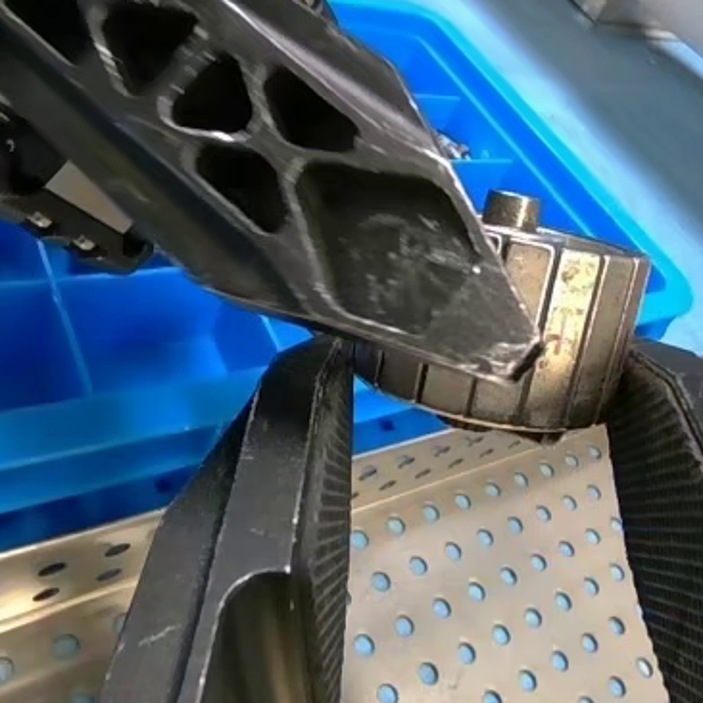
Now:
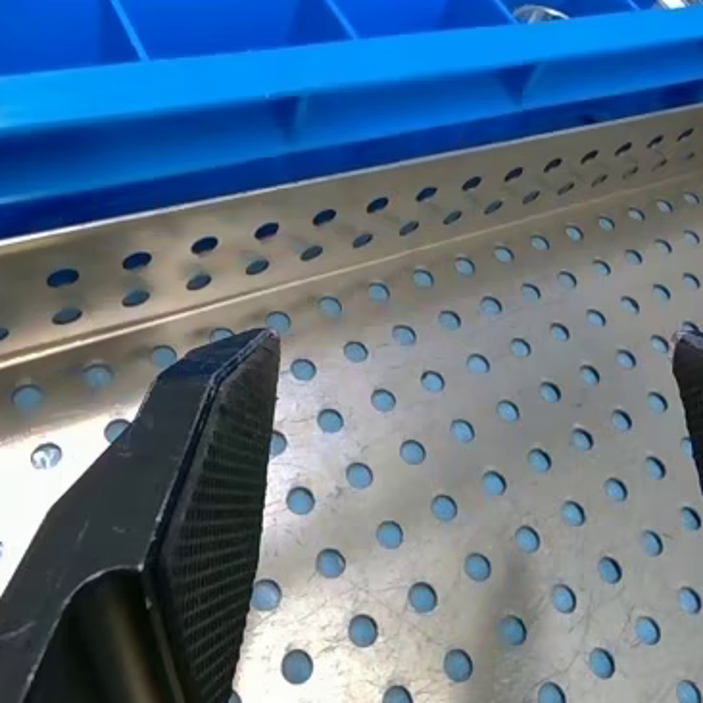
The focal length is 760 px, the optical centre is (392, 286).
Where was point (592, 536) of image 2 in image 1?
out of view
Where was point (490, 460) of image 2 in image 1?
out of view
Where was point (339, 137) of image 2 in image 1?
hidden
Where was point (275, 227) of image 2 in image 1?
hidden
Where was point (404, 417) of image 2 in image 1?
out of view
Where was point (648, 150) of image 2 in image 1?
hidden
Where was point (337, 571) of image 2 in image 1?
out of view
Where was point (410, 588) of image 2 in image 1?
out of view
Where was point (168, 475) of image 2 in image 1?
on the gripper
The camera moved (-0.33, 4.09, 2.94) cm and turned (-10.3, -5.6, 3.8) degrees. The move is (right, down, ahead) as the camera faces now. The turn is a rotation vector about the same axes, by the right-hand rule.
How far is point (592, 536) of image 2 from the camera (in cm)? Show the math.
Same point in image 1: out of view, so can't triangulate
Estimated depth ≈ 17.6 cm
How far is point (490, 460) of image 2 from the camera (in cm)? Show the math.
Same point in image 1: out of view, so can't triangulate
Estimated depth ≈ 18.0 cm
